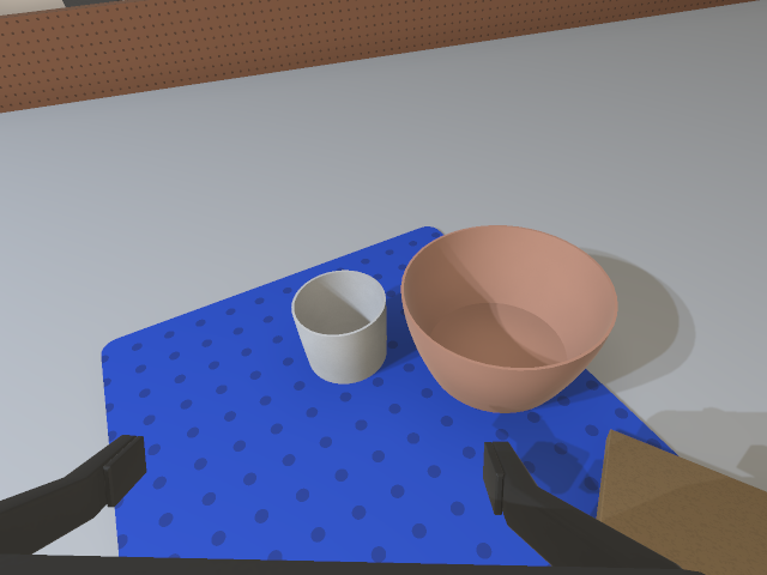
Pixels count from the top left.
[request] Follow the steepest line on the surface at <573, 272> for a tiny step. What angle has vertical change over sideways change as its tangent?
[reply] 80 degrees
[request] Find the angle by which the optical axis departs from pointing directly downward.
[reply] 47 degrees
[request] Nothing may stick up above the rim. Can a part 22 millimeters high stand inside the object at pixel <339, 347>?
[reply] yes
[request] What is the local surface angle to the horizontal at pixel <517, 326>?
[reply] 0 degrees
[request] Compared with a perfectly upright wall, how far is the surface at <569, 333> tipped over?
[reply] 19 degrees
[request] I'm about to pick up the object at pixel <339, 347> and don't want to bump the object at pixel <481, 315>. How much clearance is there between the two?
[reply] 10 millimeters
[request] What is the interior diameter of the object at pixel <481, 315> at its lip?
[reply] 108 millimeters
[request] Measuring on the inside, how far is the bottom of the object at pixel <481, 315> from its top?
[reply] 53 millimeters
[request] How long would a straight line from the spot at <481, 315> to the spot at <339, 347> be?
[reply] 103 millimeters
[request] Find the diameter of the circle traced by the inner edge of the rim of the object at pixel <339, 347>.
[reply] 51 millimeters
